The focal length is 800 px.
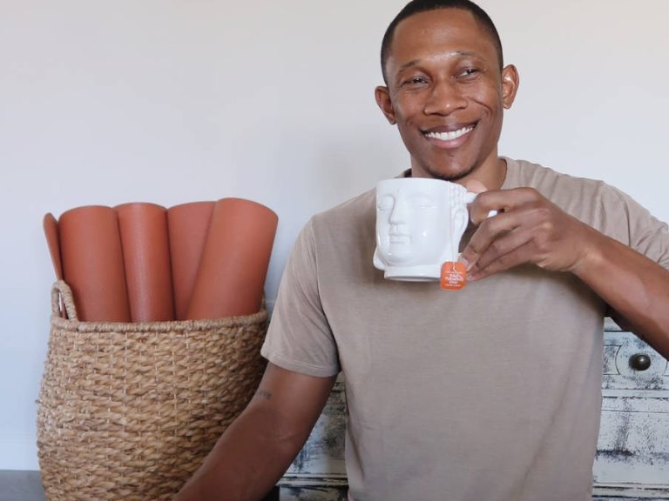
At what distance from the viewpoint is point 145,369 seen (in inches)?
70.6

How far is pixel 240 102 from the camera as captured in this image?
7.25ft

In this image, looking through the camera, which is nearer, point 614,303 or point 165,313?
point 614,303

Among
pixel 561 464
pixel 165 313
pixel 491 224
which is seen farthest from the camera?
pixel 165 313

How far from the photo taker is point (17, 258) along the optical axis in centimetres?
231

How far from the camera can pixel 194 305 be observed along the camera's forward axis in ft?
6.28

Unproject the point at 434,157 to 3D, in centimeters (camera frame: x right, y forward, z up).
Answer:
(15, 121, 14)

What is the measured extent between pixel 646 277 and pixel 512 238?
0.20m

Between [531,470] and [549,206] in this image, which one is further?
[531,470]

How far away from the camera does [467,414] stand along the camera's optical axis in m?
1.16

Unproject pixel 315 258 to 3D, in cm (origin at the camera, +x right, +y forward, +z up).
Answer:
(-3, 129, -1)

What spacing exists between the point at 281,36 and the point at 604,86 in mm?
871

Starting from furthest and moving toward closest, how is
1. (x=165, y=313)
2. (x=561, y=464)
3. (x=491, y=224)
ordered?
1. (x=165, y=313)
2. (x=561, y=464)
3. (x=491, y=224)

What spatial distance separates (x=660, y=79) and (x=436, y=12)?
113cm

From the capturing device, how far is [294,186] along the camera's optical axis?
7.26ft

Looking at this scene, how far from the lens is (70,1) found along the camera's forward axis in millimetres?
2251

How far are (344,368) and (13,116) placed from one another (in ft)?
5.00

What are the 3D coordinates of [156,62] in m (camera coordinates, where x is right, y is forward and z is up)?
(-0.50, 2.24, 0.53)

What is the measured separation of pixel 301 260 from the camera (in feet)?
4.29

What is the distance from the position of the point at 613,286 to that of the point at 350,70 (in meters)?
1.33

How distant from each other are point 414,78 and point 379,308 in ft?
1.16

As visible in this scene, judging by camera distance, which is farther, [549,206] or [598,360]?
[598,360]

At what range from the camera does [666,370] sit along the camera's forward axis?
5.57ft
